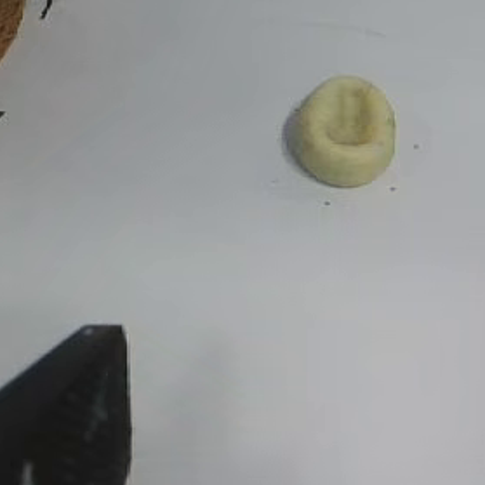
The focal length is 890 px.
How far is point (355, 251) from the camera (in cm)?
44.8
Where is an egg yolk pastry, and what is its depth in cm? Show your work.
Position in the image: (343, 131)
Edge pixels: (307, 172), (385, 93)
Span in pixels = sqrt((385 - 307)^2 + (172 - 93)^2) = 111 px
Actual span ≈ 6.1 cm
Depth = focal length * actual span / span in pixels = 890 * 6.1 / 111 = 48.9 cm
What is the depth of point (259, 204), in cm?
46.6
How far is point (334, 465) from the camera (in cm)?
36.9
